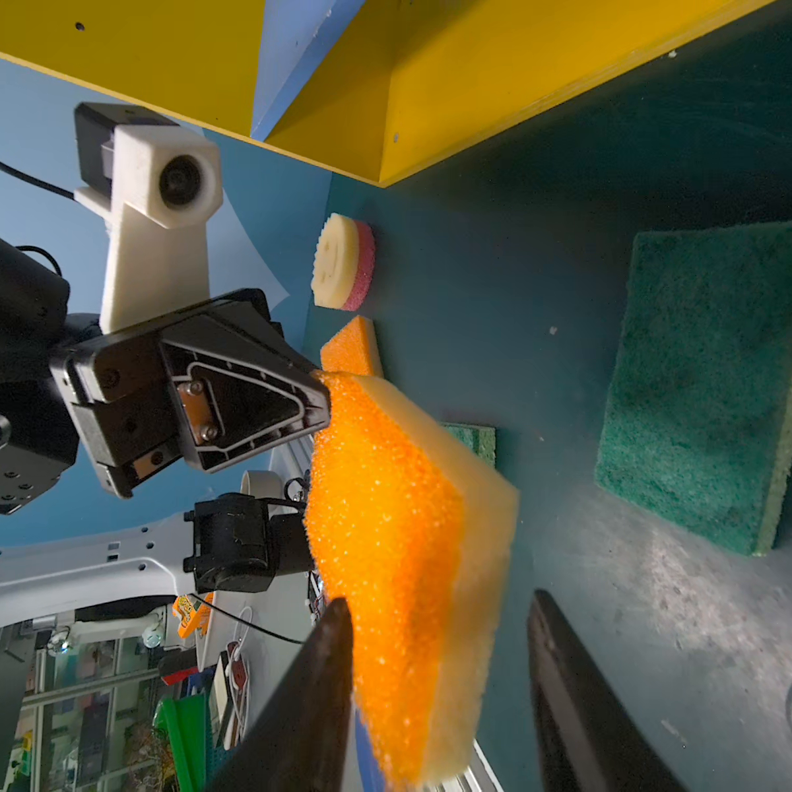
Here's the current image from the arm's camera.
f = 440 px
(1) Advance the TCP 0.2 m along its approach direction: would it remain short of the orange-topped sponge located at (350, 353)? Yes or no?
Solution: Yes.
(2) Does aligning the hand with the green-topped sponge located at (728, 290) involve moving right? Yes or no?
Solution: Yes.
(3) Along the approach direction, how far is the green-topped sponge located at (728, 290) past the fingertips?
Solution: Approx. 10.3 cm.
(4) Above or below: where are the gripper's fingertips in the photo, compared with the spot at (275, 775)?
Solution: In the photo, the gripper's fingertips are above the spot at (275, 775).
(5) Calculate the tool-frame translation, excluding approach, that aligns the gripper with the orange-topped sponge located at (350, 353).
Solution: The gripper should go 8.2 cm to the left and 11.8 cm down.
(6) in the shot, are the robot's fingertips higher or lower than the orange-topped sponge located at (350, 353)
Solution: The robot's fingertips are lower in the shot.
